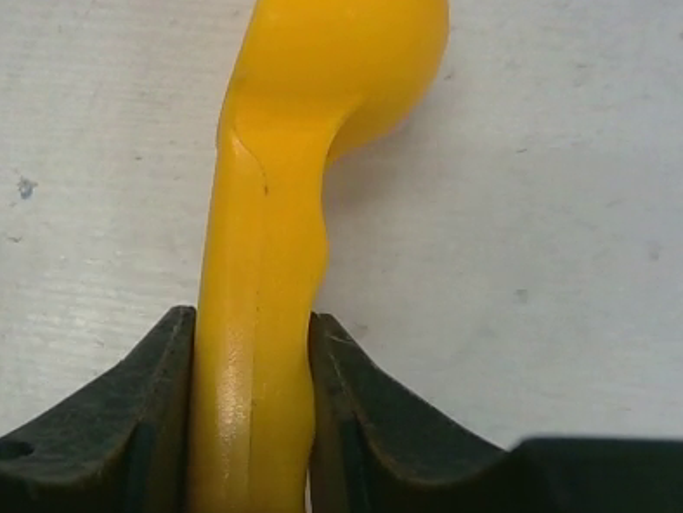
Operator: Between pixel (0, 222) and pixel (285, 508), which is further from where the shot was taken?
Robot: pixel (0, 222)
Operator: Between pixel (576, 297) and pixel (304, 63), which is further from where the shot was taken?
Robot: pixel (576, 297)
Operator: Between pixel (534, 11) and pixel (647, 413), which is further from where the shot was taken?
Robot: pixel (534, 11)
